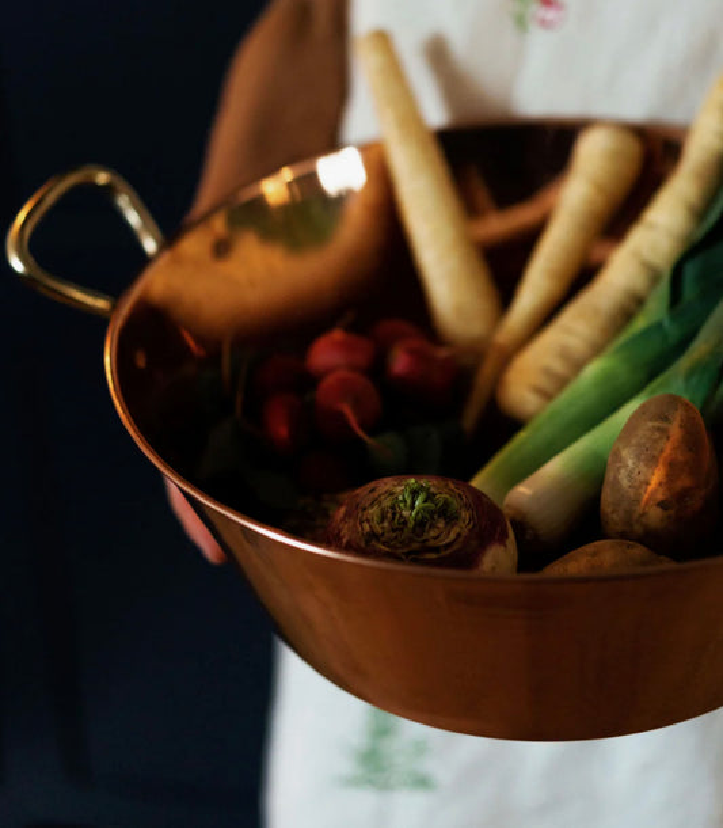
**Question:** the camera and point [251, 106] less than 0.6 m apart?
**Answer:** nope

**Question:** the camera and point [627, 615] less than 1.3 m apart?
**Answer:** yep

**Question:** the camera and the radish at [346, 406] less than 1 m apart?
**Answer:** yep

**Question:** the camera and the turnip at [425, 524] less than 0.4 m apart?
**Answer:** nope

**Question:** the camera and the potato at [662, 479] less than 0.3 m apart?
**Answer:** nope

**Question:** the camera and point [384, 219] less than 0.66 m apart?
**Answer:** nope

